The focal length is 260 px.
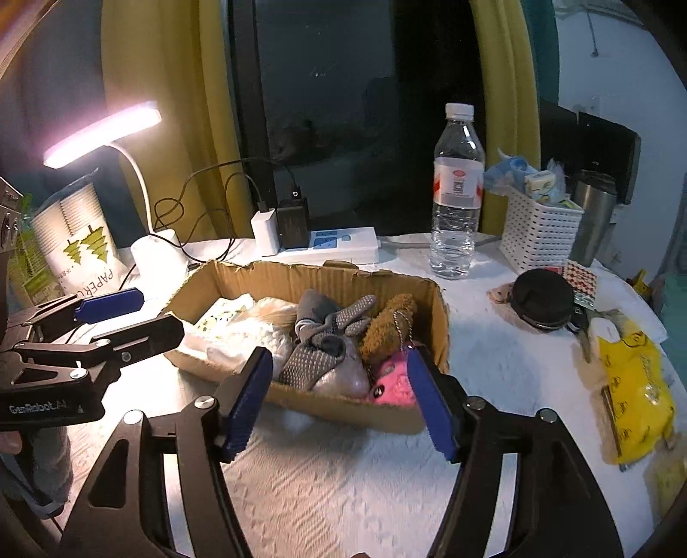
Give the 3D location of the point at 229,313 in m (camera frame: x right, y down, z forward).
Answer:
(-0.113, 0.034, 0.257)

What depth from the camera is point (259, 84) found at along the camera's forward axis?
543mm

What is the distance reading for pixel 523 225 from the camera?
300 millimetres

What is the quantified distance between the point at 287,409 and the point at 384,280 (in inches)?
5.73

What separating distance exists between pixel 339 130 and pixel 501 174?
51.9cm

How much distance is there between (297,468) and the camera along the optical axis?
16.5 centimetres

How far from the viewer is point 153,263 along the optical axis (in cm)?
35.6

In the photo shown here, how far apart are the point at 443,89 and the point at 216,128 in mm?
710

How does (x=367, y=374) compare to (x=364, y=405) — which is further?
(x=367, y=374)

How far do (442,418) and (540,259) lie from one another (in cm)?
34.3

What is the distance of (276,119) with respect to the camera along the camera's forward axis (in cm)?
62.3

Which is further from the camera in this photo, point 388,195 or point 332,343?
point 388,195

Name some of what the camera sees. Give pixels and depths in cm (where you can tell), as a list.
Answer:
- pink plush (393, 382): 18.1 cm
- white basket (537, 232): 27.4 cm
- steel mug (595, 219)
- brown plush (391, 322): 19.7 cm
- water bottle (457, 193)
- black round case (543, 301): 22.6 cm

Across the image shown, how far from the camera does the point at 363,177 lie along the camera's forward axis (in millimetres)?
800

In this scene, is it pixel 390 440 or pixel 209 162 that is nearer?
pixel 390 440

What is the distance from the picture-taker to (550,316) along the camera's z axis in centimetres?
21.6

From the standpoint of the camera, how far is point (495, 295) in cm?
29.0

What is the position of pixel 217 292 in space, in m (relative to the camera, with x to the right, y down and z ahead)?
(-0.150, 0.015, 0.304)
